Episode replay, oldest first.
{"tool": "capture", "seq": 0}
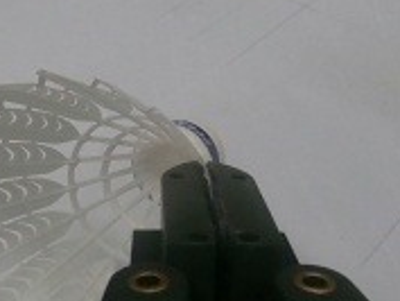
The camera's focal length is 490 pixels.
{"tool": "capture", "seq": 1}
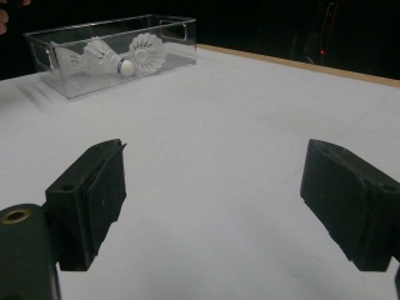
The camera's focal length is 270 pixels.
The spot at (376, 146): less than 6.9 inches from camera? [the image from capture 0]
no
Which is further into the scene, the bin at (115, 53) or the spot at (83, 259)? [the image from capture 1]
The bin at (115, 53) lies farther out.
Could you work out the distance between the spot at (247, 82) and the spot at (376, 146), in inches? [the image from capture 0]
That's roughly 3 inches.
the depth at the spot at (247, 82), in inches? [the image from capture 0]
The camera is 11 inches from the spot at (247, 82).
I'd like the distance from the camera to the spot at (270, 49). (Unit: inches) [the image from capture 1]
59 inches from the camera.
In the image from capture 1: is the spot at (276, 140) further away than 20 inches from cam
no
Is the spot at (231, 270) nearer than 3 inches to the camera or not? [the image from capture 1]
no
